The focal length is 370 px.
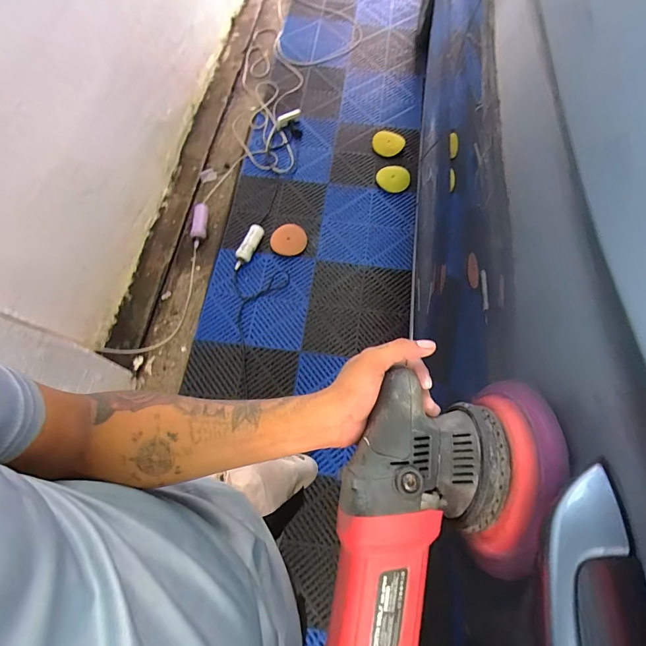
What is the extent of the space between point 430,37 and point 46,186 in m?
1.447

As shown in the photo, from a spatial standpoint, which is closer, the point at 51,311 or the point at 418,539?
the point at 418,539

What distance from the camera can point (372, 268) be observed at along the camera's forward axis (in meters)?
1.482

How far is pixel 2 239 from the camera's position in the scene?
105.3cm

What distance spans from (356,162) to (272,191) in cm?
40.9

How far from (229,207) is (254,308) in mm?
531

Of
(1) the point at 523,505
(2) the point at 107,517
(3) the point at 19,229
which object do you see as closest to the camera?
(2) the point at 107,517

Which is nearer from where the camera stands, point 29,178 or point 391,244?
point 29,178

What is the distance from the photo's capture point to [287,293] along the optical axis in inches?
56.97

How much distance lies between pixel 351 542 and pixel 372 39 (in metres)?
2.333

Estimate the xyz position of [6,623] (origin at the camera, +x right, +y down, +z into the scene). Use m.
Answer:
(-0.136, 0.129, 0.160)

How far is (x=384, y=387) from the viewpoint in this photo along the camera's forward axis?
0.327 metres

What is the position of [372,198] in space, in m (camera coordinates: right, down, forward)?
(0.214, -0.537, 1.606)

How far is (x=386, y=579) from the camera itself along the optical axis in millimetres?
277

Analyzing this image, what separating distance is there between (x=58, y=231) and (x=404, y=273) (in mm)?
1193

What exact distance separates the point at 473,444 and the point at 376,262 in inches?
48.59

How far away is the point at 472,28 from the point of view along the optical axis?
4.062ft

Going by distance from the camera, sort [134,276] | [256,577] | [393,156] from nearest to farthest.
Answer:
[256,577]
[134,276]
[393,156]

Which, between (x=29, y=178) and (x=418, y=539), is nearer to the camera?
(x=418, y=539)

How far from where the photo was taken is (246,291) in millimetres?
1470

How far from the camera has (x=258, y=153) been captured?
1.770 meters

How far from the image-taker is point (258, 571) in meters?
0.367

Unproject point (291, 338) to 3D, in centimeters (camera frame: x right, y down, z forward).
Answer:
(-11.7, 5.7, 137.4)
